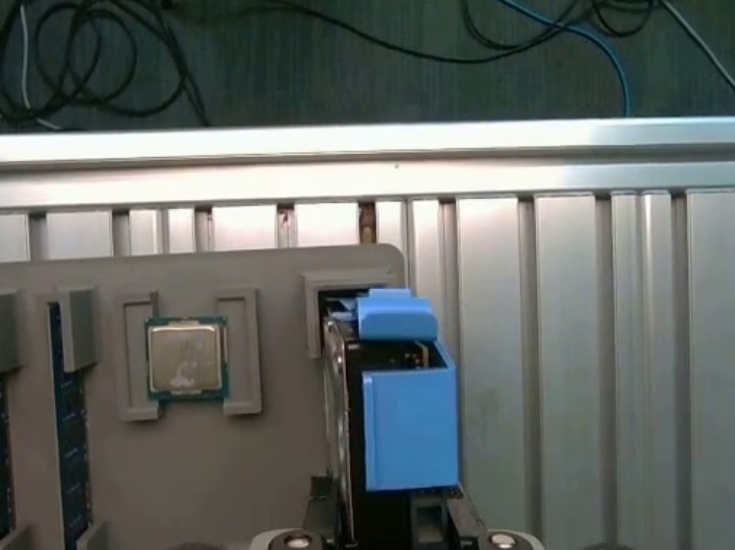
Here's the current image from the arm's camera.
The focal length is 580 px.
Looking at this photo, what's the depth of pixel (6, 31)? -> 107.0 cm
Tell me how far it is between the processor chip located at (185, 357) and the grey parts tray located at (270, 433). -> 5.5 cm
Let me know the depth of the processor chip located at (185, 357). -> 25.7 cm
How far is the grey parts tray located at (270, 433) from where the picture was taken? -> 27.2 cm
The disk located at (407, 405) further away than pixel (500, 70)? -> No
